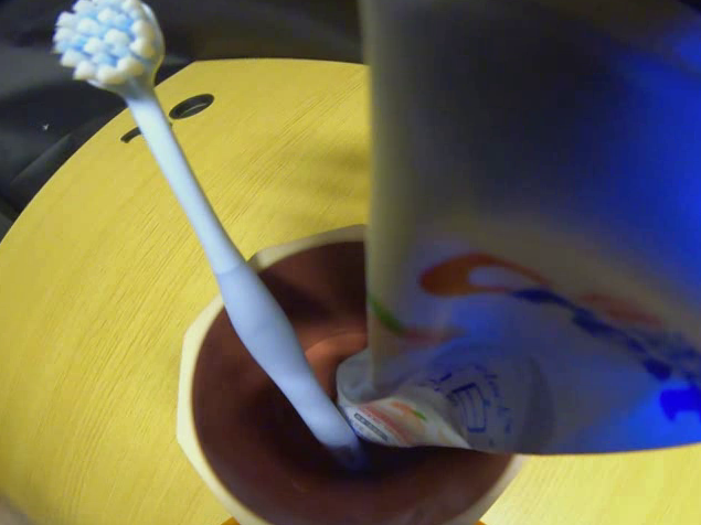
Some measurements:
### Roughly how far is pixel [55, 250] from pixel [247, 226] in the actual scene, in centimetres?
20.9 centimetres.

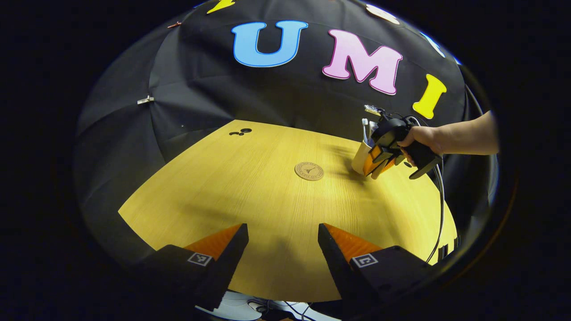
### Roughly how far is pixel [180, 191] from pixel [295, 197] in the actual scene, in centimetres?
29.9 centimetres.

